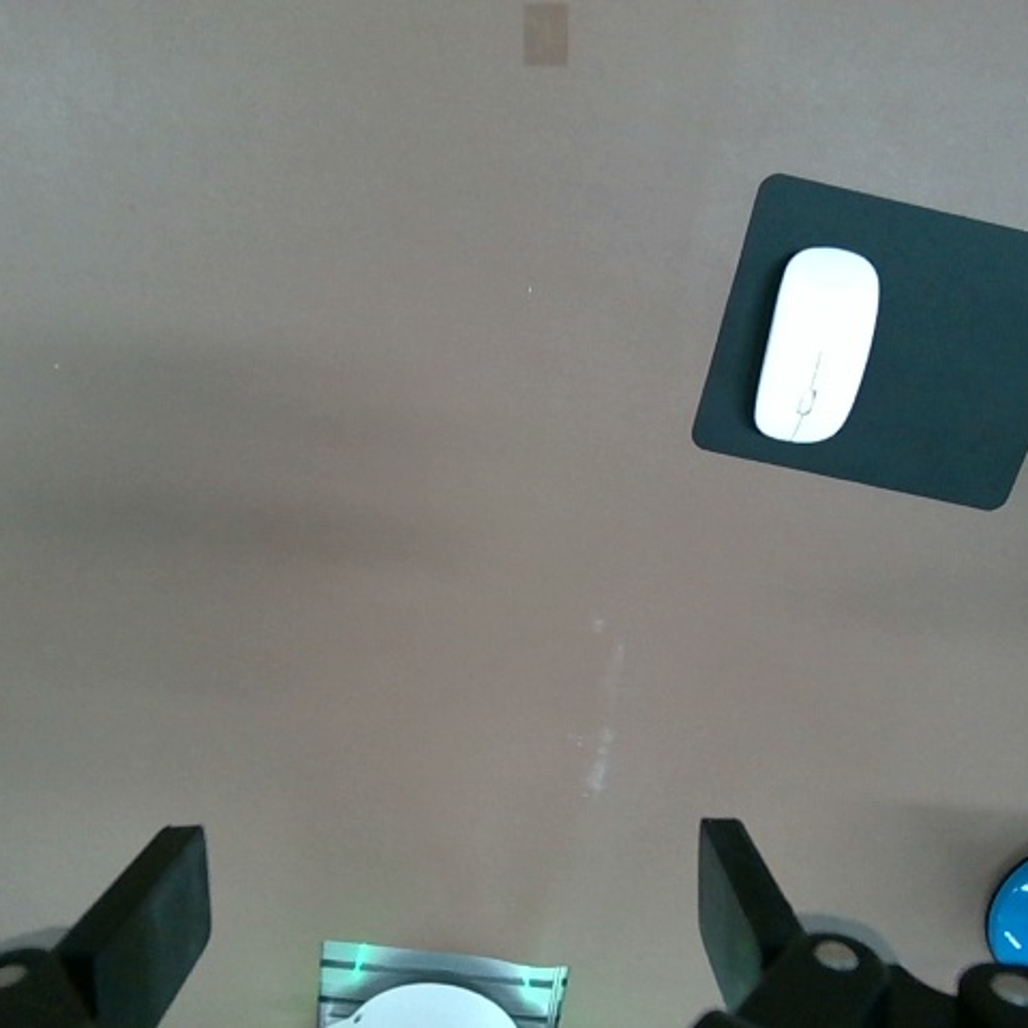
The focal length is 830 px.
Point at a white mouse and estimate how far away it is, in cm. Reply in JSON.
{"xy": [829, 290], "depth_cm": 46.6}
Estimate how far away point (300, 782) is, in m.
0.599
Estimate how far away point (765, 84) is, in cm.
45.3
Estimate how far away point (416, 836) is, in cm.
61.2
